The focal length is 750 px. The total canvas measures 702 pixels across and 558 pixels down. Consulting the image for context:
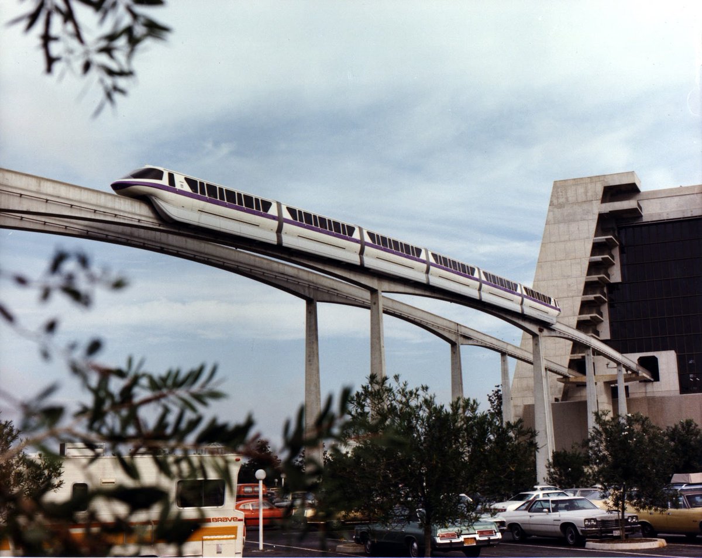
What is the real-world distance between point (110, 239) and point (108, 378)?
2873 cm

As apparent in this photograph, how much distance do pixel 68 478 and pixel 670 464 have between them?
22.8 metres

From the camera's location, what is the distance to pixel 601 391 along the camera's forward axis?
76625 mm

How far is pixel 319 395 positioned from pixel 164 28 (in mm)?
39066

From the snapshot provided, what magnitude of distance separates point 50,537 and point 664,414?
3211 inches

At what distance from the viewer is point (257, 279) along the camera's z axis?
37.7 m

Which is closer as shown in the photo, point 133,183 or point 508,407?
point 133,183

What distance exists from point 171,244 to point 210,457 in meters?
30.4

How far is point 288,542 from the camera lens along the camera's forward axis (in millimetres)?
3020

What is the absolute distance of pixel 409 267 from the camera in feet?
133

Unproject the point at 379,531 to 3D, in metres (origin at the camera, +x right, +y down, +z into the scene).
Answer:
(0.74, 6.54, 19.45)

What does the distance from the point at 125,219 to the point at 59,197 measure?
2583 mm

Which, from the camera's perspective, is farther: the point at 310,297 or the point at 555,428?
the point at 555,428

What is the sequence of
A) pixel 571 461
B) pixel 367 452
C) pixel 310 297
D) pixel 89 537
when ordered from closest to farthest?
pixel 89 537, pixel 367 452, pixel 310 297, pixel 571 461

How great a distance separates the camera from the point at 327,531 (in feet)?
9.58

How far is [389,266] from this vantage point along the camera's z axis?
39281 millimetres

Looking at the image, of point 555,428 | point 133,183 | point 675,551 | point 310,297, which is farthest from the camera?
point 555,428

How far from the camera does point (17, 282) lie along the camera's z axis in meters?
2.76

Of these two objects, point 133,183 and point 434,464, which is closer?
point 434,464

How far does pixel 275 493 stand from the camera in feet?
10.5

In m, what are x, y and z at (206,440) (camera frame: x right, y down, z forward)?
(-0.48, 0.54, 2.49)

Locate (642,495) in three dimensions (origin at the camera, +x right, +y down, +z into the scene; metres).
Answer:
(9.95, 7.38, 25.62)

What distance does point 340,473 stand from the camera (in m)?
17.4
